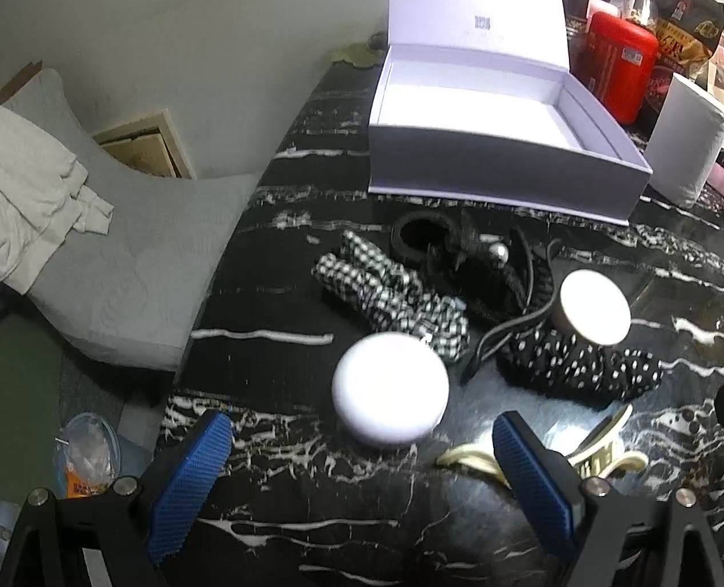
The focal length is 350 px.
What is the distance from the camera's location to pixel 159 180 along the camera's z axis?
0.75 m

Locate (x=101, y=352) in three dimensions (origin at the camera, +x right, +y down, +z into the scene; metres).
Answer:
(-0.500, 0.106, 0.530)

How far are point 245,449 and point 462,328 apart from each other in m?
0.12

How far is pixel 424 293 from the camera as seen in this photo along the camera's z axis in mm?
171

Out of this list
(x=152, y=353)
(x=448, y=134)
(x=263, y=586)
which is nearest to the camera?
(x=263, y=586)

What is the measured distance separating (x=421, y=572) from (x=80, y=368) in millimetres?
971

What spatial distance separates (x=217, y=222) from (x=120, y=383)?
0.62 m

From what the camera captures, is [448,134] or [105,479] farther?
[105,479]

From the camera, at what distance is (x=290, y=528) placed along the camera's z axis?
0.13m

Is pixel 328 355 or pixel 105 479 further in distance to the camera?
pixel 105 479

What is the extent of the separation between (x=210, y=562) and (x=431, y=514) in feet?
0.36

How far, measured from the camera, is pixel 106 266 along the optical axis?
0.58m

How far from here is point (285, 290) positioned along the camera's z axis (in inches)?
8.32

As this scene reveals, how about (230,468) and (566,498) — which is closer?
(566,498)

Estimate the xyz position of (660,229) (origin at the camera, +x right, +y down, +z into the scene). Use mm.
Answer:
(274, -64, 232)

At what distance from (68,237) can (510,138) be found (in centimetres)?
77.5

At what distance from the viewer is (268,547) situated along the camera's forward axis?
0.13 meters

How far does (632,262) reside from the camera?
0.21 meters

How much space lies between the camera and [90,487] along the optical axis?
526 millimetres

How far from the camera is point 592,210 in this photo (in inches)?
9.15

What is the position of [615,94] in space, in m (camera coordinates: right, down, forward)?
(0.331, -0.270, 0.315)

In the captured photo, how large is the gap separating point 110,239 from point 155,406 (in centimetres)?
50.7

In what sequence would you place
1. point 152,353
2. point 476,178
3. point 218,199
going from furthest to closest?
point 218,199 → point 152,353 → point 476,178
